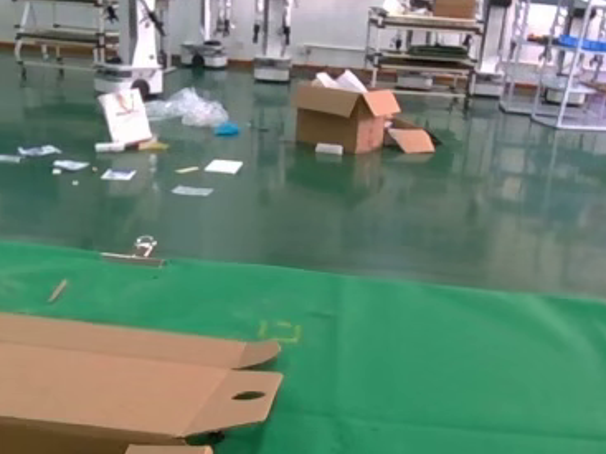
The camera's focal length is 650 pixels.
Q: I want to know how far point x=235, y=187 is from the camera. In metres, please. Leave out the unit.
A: 3.581
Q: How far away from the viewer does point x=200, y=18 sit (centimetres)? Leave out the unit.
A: 630.0
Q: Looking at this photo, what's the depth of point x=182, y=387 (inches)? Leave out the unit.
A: 19.2
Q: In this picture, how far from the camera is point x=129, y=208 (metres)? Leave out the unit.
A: 3.183
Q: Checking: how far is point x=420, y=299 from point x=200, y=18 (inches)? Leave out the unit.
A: 238.1
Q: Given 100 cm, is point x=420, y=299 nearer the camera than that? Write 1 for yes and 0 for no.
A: 1
